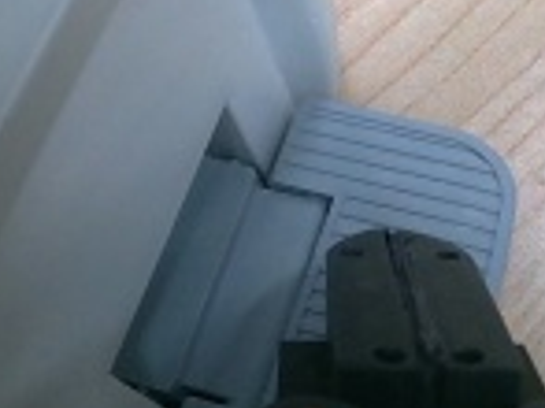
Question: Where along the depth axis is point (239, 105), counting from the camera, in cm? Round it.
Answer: 11

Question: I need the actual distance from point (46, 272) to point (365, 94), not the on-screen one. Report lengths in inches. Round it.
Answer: 3

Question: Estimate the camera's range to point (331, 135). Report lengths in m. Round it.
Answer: 0.12

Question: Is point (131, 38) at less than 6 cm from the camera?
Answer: No.

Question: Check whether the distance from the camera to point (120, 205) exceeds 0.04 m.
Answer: Yes.

